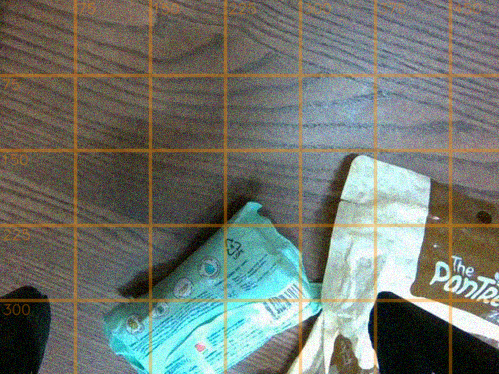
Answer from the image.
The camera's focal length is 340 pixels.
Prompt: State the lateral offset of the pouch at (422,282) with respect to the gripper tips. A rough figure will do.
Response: 0.11 m to the right

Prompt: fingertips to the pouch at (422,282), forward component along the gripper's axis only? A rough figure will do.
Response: 0.06 m

